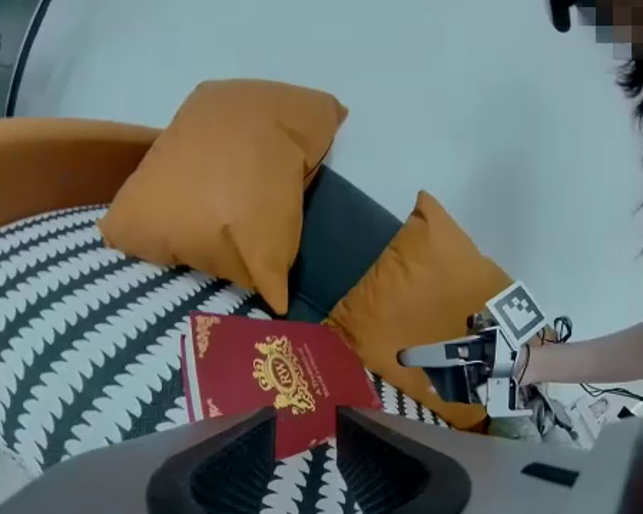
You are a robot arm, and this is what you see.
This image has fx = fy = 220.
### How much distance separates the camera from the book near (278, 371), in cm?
23 centimeters.

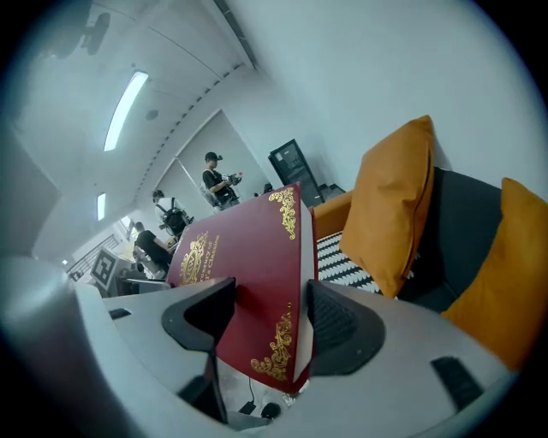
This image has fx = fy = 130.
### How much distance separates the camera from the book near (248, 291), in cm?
10 centimeters.

